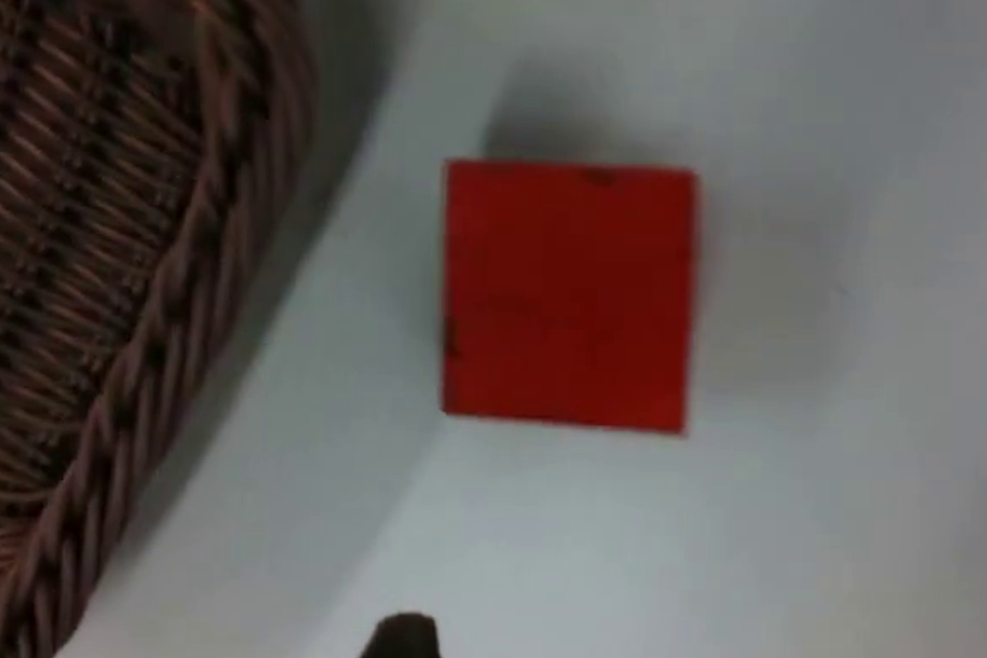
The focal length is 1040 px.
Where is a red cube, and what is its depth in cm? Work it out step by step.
Pixel: (568, 258)
Opposite edges: (562, 421), (574, 167)
Size in pixels = √((574 - 562)² + (421 - 167)²) = 254 px
True size ≈ 4.8 cm
Distance from the camera = focal length · true size / size in pixels = 1040 · 4.8 / 254 = 19.7 cm
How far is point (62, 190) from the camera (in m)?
0.244
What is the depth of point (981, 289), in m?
0.234
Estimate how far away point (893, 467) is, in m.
0.240
